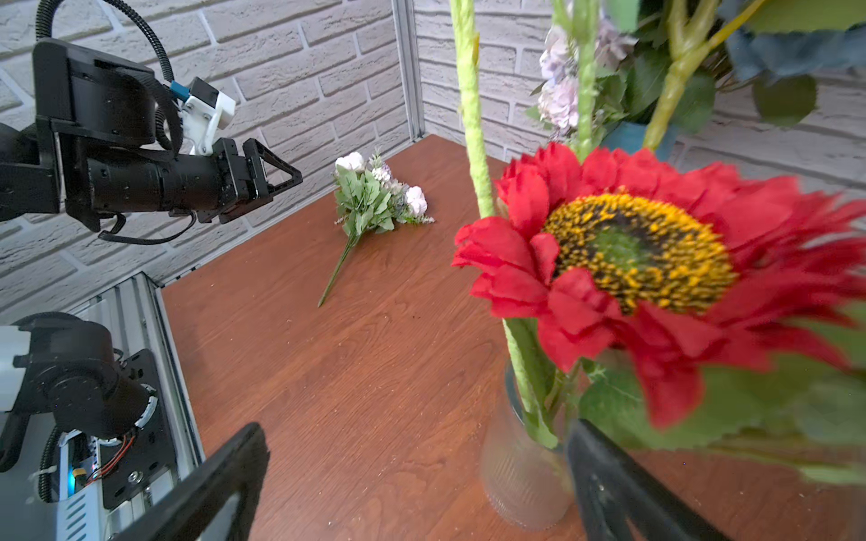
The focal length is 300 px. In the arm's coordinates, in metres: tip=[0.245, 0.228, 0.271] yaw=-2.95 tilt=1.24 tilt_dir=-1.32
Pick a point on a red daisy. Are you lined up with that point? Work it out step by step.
Red daisy: pixel (633, 248)
Going straight down, the gripper lands at: (456, 529)
Error right in the picture ~ 0.068 m
Error up in the picture ~ 0.033 m
Picture right, in the arm's axes = (cos(yaw), sin(yaw)) = (cos(-2.95), sin(-2.95)) = (-0.982, -0.190)
Picture up, in the arm's axes = (-sin(yaw), cos(yaw)) = (0.190, -0.982)
Move = error right * picture right + error up * picture up = 0.068 * (-0.982, -0.190) + 0.033 * (0.190, -0.982) = (-0.061, -0.045) m
New position = tip + move = (0.245, 0.228) + (-0.061, -0.045) = (0.184, 0.183) m
Distance to move = sqrt((-0.061)**2 + (-0.045)**2) = 0.076 m
Lined up (within 0.02 m)? 0.076 >= 0.02, so no
